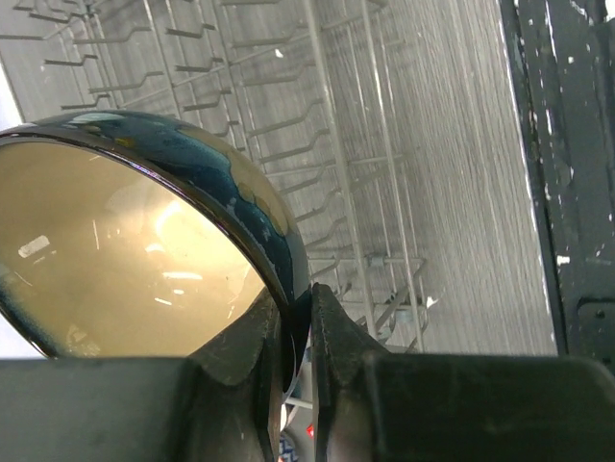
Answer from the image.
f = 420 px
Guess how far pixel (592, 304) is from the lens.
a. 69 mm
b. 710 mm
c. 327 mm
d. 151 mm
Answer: c
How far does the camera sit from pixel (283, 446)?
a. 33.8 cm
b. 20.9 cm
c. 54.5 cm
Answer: c
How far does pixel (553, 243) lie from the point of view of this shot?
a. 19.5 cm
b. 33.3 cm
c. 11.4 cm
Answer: b
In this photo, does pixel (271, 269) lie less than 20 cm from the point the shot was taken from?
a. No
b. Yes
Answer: b
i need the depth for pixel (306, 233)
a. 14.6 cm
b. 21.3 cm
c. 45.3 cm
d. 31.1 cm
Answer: c
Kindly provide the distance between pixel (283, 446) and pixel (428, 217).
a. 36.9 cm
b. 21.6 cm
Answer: a
